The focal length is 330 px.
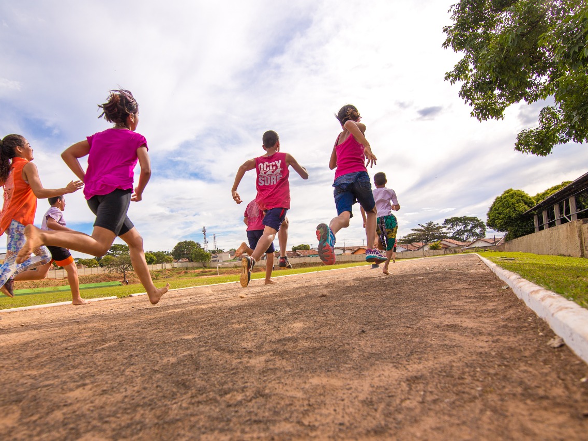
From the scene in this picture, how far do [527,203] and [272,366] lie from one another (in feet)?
166

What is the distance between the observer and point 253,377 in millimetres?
1466

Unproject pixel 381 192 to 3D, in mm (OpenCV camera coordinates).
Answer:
(1681, -539, 6396)

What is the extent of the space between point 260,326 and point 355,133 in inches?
117

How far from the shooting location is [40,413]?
1.20m

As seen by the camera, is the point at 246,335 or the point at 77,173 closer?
the point at 246,335

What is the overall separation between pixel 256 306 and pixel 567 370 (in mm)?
2528

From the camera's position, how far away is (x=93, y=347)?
2043 millimetres

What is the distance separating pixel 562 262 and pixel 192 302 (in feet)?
31.0

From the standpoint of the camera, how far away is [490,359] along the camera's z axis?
4.89 ft

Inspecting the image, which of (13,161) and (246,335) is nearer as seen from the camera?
(246,335)

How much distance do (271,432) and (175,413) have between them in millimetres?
381

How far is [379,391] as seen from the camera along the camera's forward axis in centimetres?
128

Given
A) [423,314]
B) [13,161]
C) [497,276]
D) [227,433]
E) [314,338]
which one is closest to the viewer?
[227,433]

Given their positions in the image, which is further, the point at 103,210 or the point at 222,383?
the point at 103,210

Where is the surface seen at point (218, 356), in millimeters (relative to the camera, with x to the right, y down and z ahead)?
(-405, 730, 1750)

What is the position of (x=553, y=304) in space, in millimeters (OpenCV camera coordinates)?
(1407, 455, 1821)

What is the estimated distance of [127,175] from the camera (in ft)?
9.76

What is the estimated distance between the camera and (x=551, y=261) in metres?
9.71

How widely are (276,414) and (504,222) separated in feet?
159

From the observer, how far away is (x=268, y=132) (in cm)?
485

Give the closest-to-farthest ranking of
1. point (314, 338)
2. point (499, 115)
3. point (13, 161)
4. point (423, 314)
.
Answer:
point (314, 338)
point (423, 314)
point (13, 161)
point (499, 115)

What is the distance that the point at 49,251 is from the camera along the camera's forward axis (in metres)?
4.01
